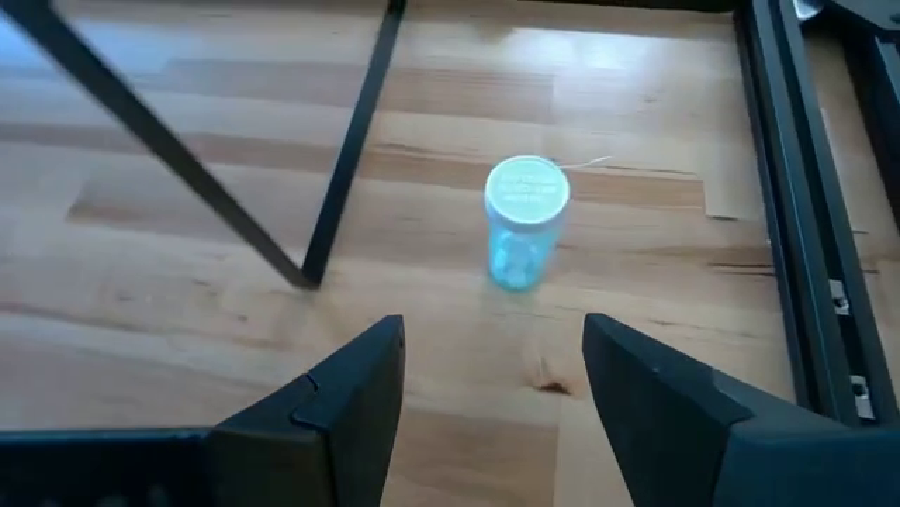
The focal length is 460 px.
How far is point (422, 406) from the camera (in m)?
0.18
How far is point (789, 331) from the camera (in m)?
0.18
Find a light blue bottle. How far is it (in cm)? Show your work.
Location: (526, 188)
Edges: (488, 222), (561, 222)
Span in the image = 561 - 488 = 73 px
Actual span ~ 2.3 cm
Depth = focal length * actual span / span in the image = 460 * 2.3 / 73 = 14.5 cm
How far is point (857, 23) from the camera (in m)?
0.23
